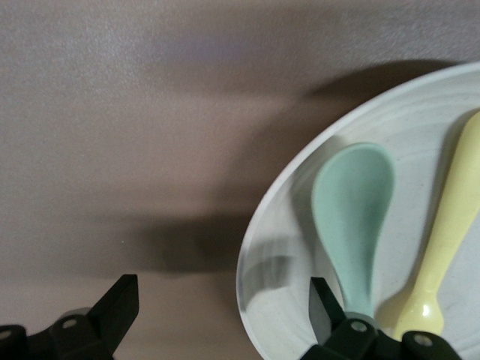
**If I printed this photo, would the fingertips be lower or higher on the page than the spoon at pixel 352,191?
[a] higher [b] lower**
[b] lower

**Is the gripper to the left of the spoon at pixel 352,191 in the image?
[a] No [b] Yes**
[b] Yes

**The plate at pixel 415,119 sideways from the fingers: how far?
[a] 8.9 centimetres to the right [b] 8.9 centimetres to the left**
[a] 8.9 centimetres to the right

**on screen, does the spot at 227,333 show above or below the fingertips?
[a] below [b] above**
[a] below

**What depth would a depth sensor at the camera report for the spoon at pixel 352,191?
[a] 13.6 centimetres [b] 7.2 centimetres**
[a] 13.6 centimetres

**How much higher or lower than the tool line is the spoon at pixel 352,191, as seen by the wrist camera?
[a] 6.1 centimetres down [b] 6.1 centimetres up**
[b] 6.1 centimetres up

